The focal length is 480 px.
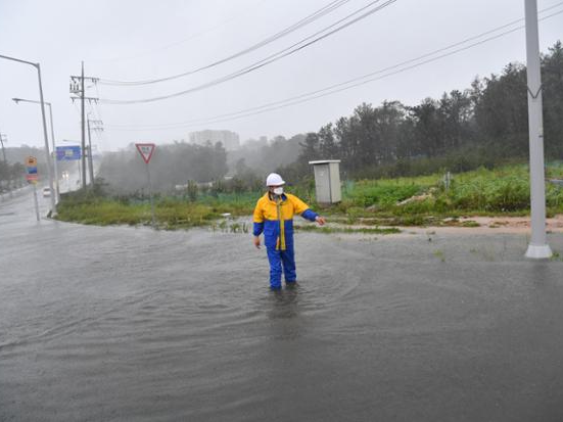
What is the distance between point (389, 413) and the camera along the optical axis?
3.34 metres

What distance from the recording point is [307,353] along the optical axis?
15.0 ft

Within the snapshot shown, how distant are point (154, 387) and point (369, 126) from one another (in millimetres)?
42145

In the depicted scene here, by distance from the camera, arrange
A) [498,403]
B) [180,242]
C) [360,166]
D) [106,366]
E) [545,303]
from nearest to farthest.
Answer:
1. [498,403]
2. [106,366]
3. [545,303]
4. [180,242]
5. [360,166]

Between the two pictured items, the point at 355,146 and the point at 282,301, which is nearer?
the point at 282,301

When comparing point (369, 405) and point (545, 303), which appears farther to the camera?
point (545, 303)

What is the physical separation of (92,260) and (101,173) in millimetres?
60112

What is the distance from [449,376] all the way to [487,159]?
30.8 m

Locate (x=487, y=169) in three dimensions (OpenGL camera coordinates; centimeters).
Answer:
(1272, 258, -2936)

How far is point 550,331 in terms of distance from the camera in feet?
15.1

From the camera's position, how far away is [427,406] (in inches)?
133

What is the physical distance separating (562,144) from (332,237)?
2533 cm

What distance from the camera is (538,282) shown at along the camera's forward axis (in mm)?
6328

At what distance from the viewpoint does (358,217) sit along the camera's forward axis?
15.1 metres

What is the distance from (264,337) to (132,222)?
1581 cm

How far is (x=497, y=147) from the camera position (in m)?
34.8

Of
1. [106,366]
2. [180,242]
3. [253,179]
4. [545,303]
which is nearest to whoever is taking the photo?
[106,366]

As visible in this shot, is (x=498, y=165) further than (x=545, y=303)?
Yes

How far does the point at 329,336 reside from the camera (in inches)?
195

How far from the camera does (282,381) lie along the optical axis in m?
3.96

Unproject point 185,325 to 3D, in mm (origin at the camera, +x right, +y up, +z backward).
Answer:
(-1143, -1363, -5728)

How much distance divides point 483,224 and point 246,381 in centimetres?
920

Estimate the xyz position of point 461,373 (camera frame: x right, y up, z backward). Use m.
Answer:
(1.45, -1.31, -3.86)
